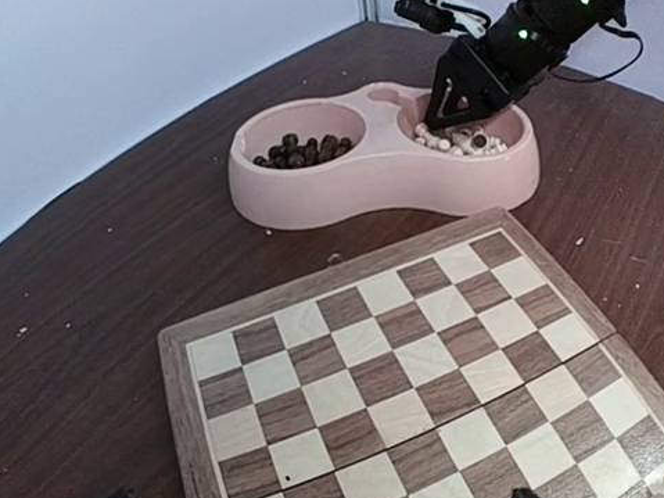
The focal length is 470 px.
> Report the depth difference of the spot at pixel (234, 253) with respect to the spot at pixel (142, 380). In cm, please. No need to be exact.
8
> Report the depth difference of the spot at pixel (194, 161) with respect to the spot at pixel (570, 390). In cm, please. No need to be exact.
27
> Report the depth difference of the spot at pixel (229, 285) with respect to the spot at pixel (119, 402). In cm, please. No need to be exact.
7
> Could you check if the spot at pixel (250, 189) is closer to the camera than 80 cm?
yes
